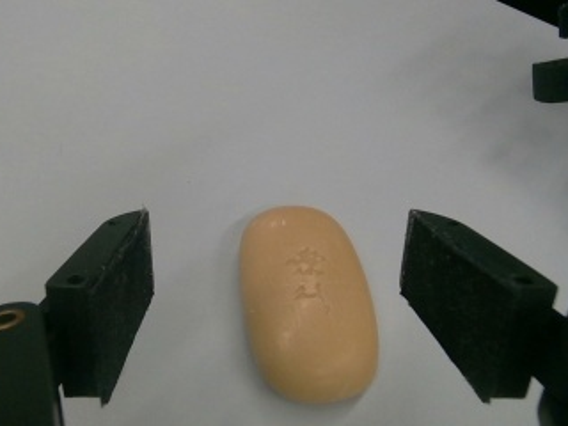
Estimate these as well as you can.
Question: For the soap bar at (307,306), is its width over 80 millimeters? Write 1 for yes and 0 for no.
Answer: 0

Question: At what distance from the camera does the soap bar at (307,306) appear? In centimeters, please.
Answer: 16.1

